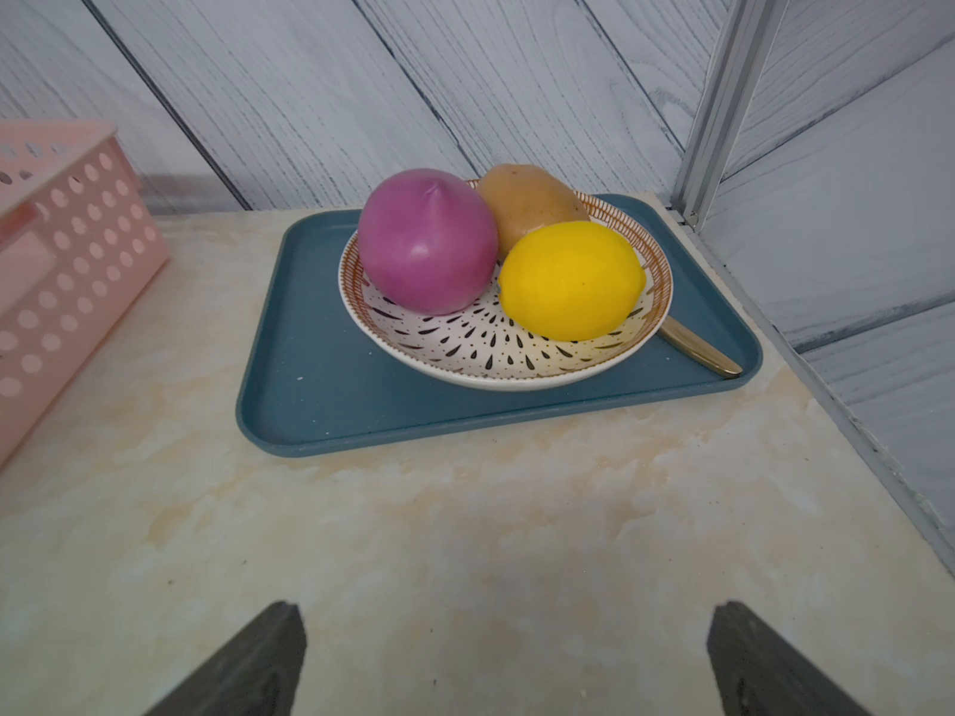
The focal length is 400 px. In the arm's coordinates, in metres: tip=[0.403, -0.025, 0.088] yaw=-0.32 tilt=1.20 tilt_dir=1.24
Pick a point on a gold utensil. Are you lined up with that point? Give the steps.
Gold utensil: at (703, 354)
Where the gripper would land if lowered straight down: (512, 660)
Error right in the picture ≈ 0.113 m
Error up in the picture ≈ 0.147 m
Picture right, in the arm's axes = (cos(yaw), sin(yaw)) = (cos(-0.32), sin(-0.32)) = (0.949, -0.315)
Picture up, in the arm's axes = (-sin(yaw), cos(yaw)) = (0.315, 0.949)
Move = error right · picture right + error up · picture up = 0.113 · (0.949, -0.315) + 0.147 · (0.315, 0.949) = (0.154, 0.104) m
New position = tip + move = (0.403, -0.025) + (0.154, 0.104) = (0.557, 0.079) m
Distance to move = √(0.154² + 0.104²) = 0.186 m
Lined up (within 0.02 m)? 0.186 ≥ 0.02, so no
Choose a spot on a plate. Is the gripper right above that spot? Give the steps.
Plate: at (479, 346)
Where the gripper would land if lowered straight down: (512, 660)
Error right in the picture ≈ -0.023 m
Error up in the picture ≈ 0.136 m
Picture right, in the arm's axes = (cos(yaw), sin(yaw)) = (cos(-0.32), sin(-0.32)) = (0.949, -0.315)
Picture up, in the arm's axes = (-sin(yaw), cos(yaw)) = (0.315, 0.949)
Move = error right · picture right + error up · picture up = -0.023 · (0.949, -0.315) + 0.136 · (0.315, 0.949) = (0.021, 0.136) m
New position = tip + move = (0.403, -0.025) + (0.021, 0.136) = (0.424, 0.111) m
Distance to move = √(0.021² + 0.136²) = 0.138 m
Lined up (within 0.02 m)? 0.138 ≥ 0.02, so no
